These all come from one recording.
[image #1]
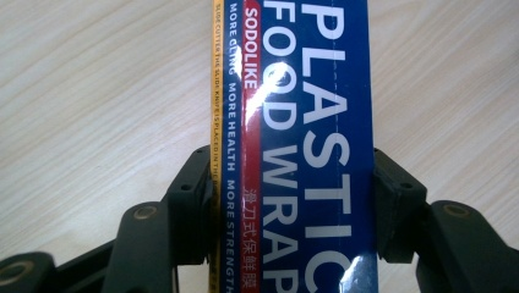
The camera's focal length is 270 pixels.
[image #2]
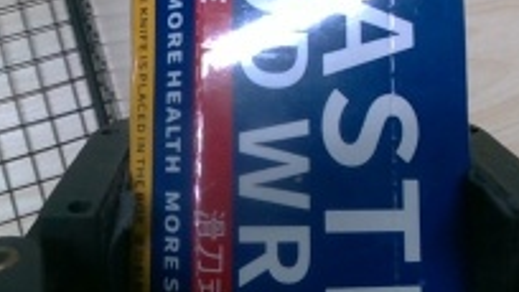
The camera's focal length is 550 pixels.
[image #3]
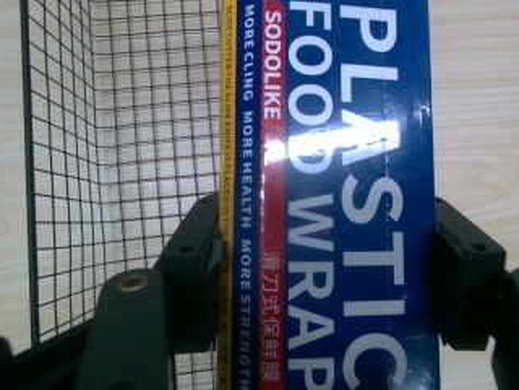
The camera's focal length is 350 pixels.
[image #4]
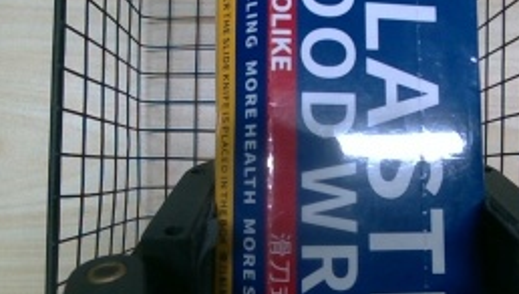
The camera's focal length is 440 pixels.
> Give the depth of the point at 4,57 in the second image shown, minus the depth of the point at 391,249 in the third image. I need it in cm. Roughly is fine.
17cm.
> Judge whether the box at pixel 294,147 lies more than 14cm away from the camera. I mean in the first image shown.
Nope.
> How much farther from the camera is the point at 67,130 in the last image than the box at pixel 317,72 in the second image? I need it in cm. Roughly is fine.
14cm.
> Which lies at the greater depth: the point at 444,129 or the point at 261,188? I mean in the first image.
The point at 444,129.
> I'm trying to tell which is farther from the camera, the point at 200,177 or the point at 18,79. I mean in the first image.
The point at 18,79.
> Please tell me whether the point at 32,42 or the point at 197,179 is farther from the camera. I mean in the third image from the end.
The point at 32,42.
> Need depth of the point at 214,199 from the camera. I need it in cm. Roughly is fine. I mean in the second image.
~7cm.
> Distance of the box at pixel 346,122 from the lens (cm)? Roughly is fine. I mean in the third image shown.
~7cm.
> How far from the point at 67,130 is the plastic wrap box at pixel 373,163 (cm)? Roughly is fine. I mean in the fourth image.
~18cm.
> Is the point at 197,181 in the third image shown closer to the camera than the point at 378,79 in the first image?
Nope.
